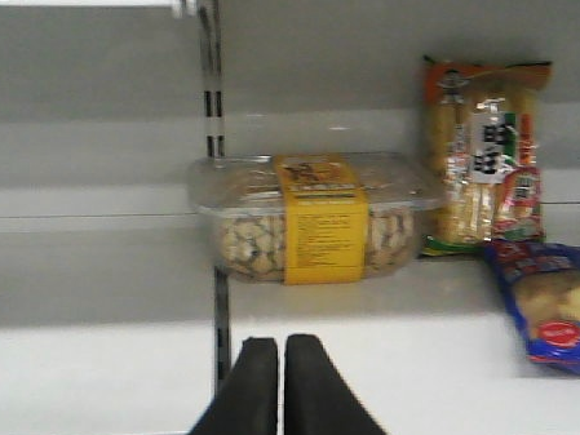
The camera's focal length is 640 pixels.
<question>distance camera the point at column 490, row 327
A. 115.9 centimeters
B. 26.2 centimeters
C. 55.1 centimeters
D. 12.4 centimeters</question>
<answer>C</answer>
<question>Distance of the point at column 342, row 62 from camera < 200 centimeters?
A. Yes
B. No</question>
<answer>A</answer>
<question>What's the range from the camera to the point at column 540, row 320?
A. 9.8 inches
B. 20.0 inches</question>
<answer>B</answer>
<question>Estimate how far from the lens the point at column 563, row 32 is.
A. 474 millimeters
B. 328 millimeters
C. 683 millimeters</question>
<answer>C</answer>
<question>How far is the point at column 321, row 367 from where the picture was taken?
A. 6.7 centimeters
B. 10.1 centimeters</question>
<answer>B</answer>
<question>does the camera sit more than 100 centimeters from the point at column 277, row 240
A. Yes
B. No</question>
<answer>B</answer>
